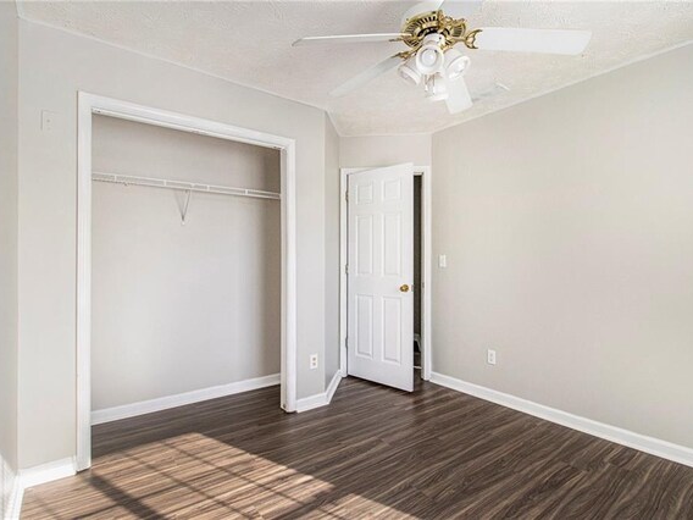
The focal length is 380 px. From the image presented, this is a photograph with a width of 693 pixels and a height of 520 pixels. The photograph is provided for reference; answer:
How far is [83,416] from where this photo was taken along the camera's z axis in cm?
225

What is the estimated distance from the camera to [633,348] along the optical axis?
8.09ft

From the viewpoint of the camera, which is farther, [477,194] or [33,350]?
[477,194]

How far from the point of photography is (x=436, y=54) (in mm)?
1695

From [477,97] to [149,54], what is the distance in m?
2.04

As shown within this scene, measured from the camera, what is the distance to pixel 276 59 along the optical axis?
247 cm

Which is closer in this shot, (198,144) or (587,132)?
(587,132)

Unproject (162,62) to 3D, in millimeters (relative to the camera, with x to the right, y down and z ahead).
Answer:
(-1185, -1276, 2516)

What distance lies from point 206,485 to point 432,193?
121 inches

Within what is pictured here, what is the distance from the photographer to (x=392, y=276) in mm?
3658

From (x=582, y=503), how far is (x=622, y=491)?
29cm

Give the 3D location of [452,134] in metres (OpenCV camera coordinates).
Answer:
(1.02, -1.21, 3.69)

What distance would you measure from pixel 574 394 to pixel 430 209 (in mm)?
2035

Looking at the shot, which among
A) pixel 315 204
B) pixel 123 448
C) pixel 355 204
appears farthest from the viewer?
pixel 355 204

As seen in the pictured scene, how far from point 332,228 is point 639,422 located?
2.79 meters

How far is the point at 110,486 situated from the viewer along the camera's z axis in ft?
6.91

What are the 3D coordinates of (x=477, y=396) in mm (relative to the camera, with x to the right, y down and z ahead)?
(1185, 1225, 3429)

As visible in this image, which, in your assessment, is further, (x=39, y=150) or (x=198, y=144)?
(x=198, y=144)

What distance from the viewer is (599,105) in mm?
2636

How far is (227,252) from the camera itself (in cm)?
355

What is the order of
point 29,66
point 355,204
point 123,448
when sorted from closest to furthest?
point 29,66 → point 123,448 → point 355,204

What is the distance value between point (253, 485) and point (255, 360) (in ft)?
5.38

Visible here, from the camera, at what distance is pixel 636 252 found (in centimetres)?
245
